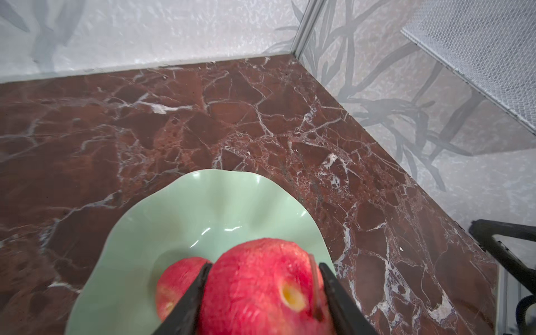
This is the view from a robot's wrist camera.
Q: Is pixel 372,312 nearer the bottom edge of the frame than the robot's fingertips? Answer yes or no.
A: yes
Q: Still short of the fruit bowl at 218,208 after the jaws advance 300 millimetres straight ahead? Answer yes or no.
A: no
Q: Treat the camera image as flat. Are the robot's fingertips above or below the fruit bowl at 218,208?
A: below
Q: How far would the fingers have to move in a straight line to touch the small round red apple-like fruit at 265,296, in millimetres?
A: 28 millimetres
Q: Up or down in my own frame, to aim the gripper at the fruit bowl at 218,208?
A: down
